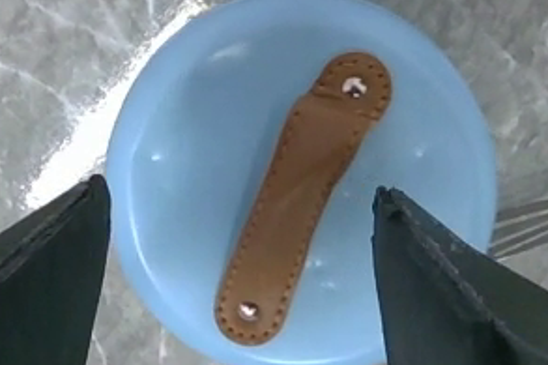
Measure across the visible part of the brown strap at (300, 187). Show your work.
True size ≈ 8.2 cm
Opposite edges: (228, 337), (365, 54)
Size in the image = √((365 - 228)² + (337 - 54)²) = 314 px
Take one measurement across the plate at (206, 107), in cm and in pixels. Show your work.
True size ≈ 10.4 cm
Opposite edges: (163, 322), (424, 36)
Size in the image = √((424 - 163)² + (322 - 36)²) = 387 px
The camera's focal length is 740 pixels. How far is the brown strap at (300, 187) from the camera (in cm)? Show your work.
Distance from the camera = focal length × true size / size in the image = 740 × 8.2 / 314 = 19.3 cm
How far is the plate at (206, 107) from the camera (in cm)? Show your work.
Distance from the camera = focal length × true size / size in the image = 740 × 10.4 / 387 = 19.9 cm
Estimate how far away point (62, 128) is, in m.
0.35
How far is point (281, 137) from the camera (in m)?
0.18
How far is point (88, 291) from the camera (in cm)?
13.3
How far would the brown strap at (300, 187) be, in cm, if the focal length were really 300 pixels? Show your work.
Distance from the camera = focal length × true size / size in the image = 300 × 8.2 / 314 = 7.8 cm
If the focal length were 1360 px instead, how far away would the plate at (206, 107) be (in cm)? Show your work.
Distance from the camera = focal length × true size / size in the image = 1360 × 10.4 / 387 = 36.5 cm
